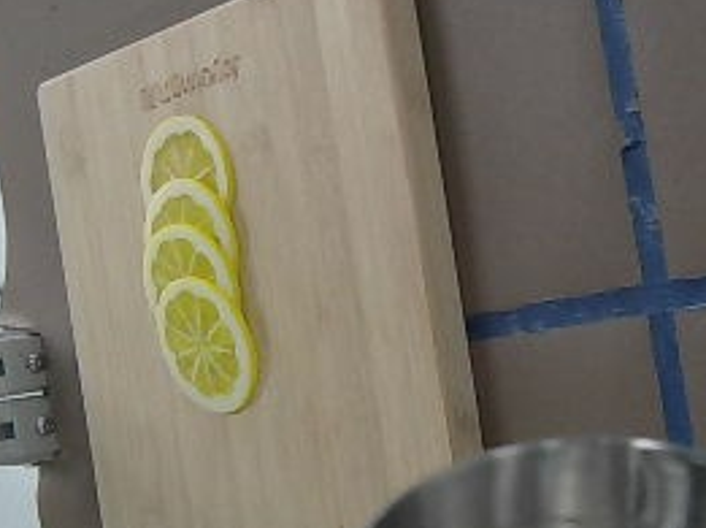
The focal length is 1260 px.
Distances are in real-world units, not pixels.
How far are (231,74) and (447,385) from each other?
161 millimetres

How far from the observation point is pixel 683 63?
1.248ft

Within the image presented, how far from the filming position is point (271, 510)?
521 millimetres

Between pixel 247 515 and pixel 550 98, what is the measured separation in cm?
22.6

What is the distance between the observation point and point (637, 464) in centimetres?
20.2

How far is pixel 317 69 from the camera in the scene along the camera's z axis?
47.9 cm

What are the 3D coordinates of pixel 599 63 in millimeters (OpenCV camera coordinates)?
(80, -65, 404)

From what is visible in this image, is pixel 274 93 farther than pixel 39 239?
No

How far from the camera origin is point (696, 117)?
0.379 meters

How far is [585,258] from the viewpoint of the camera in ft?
1.359

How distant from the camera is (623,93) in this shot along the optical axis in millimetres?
398

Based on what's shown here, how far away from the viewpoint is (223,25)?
520 mm

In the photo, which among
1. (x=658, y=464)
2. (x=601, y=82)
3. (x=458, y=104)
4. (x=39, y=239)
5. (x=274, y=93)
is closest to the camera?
(x=658, y=464)

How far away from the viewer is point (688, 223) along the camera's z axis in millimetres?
384

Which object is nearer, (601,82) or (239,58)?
(601,82)

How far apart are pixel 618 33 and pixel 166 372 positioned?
0.879ft

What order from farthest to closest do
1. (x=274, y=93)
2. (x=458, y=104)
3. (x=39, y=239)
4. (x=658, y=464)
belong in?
(x=39, y=239)
(x=274, y=93)
(x=458, y=104)
(x=658, y=464)

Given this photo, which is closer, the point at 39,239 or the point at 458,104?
the point at 458,104

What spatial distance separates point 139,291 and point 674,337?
272 millimetres

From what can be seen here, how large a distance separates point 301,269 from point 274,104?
2.57 inches

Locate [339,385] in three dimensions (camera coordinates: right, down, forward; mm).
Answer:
(-5, 47, 485)

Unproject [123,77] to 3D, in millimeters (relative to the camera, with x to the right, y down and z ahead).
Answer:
(-101, -83, 575)

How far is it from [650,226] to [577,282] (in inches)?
1.39
